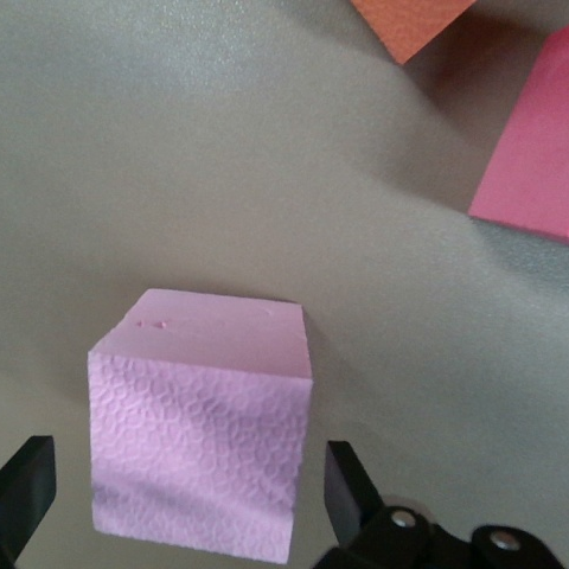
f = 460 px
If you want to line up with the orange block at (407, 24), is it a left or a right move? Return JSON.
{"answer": "right"}
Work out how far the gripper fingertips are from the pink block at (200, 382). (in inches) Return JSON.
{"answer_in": 2.4}
